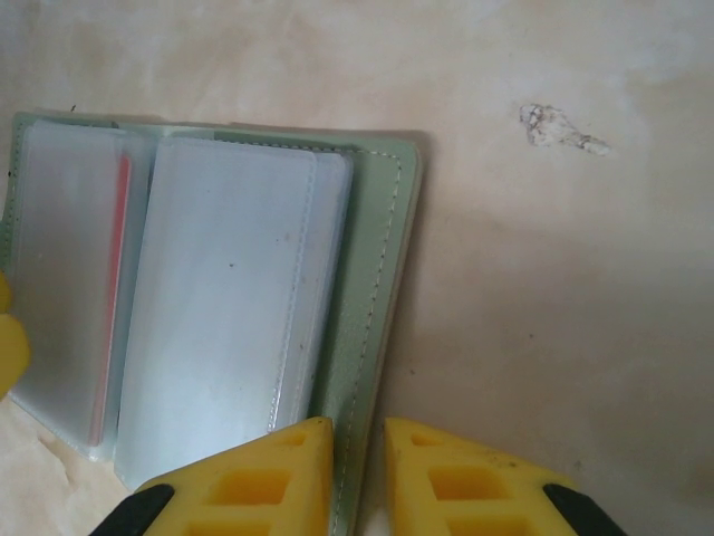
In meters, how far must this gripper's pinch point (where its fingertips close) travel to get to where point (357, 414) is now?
0.005

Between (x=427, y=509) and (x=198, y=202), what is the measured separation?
0.277ft

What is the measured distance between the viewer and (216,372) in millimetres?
105

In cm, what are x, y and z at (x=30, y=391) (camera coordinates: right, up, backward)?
(-11.1, -4.0, -14.8)

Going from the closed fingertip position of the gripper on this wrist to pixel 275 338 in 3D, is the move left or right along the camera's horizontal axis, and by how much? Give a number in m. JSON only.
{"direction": "left", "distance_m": 0.019}

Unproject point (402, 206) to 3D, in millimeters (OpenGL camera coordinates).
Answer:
(9, 13, -89)

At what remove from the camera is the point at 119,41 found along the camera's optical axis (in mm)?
138

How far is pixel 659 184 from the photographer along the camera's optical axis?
0.232 ft

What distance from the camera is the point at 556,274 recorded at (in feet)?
0.257

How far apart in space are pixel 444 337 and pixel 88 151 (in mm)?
115

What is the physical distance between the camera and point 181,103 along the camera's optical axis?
0.408 feet

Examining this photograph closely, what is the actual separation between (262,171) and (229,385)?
1.97 inches

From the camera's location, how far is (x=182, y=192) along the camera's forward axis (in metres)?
0.110

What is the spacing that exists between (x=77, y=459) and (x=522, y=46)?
17.9 cm

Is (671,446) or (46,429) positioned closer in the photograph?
(671,446)

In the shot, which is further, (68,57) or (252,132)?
(68,57)

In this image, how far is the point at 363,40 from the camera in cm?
9.7

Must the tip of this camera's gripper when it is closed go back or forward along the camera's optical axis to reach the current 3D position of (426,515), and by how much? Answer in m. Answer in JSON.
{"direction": "back", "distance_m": 0.037}

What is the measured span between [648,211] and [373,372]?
5.8 cm

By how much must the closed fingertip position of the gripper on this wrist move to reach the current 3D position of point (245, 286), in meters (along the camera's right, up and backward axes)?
(-0.026, 0.032, -0.007)

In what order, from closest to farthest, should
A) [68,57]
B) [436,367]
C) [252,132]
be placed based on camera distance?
[436,367] < [252,132] < [68,57]

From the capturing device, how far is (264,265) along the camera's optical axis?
0.097 meters

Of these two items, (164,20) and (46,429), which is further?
(46,429)

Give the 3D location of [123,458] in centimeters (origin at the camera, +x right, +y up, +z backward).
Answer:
(-6.7, -5.3, -12.5)

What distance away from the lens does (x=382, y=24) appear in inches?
3.71

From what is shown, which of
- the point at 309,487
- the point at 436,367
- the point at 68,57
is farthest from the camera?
the point at 68,57

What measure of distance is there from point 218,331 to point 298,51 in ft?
0.228
